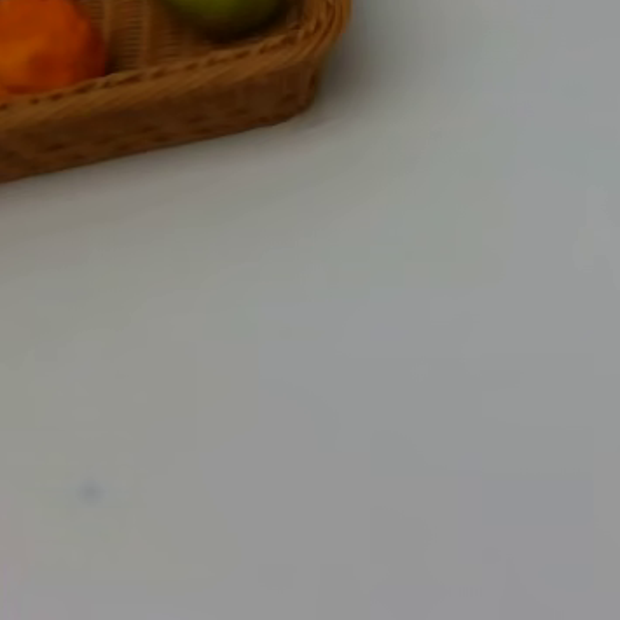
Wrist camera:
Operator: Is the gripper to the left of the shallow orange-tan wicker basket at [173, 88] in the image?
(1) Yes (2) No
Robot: 2
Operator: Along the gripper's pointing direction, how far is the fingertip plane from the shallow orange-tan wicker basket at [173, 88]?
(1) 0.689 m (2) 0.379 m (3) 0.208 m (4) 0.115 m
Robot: 2
